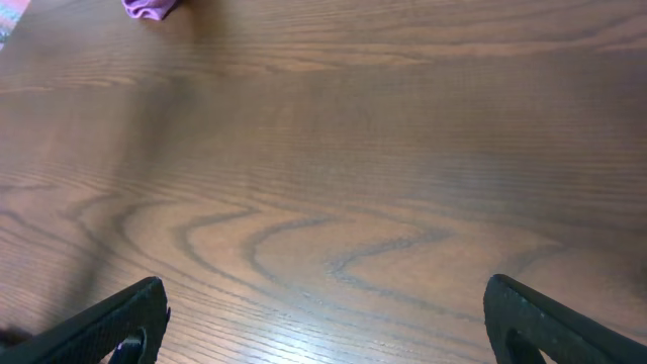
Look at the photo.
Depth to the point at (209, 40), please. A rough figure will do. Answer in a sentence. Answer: It's 49 centimetres away.
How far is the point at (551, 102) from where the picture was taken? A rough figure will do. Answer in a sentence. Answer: I'd estimate 29 centimetres.
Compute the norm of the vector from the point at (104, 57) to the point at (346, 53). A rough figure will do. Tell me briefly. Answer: Straight line: 46 centimetres.
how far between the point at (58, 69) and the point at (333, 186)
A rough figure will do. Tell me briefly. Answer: About 63 centimetres apart.
